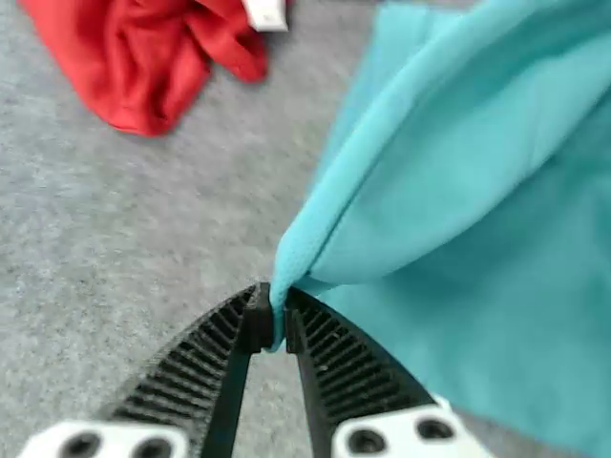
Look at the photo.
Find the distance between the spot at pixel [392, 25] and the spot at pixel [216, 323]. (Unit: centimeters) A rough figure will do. 13 cm.
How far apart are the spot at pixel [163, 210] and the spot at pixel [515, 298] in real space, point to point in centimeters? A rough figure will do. 15 cm.
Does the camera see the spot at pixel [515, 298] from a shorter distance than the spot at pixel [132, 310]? Yes.
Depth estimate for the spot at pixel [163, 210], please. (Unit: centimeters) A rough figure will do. 20 cm.
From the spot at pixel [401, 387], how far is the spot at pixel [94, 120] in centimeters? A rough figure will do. 19 cm.
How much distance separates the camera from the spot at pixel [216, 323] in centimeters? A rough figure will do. 11 cm.
